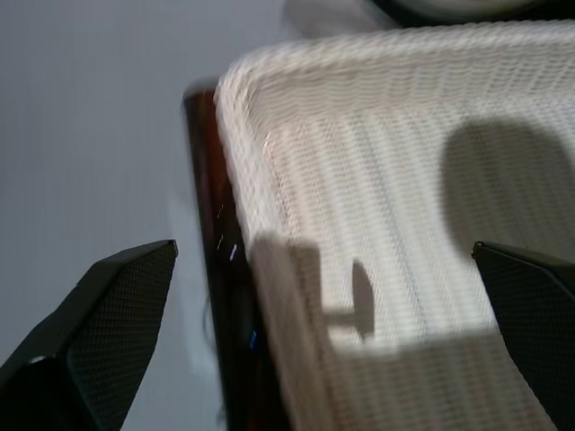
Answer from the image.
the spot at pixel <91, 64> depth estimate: 0.33 m
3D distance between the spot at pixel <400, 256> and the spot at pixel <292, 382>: 0.14 m
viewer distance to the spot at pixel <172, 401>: 0.26 m
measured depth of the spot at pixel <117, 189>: 0.30 m
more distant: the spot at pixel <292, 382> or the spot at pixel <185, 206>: the spot at pixel <185, 206>
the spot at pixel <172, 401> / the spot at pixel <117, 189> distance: 0.18 m
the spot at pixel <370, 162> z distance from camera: 0.30 m
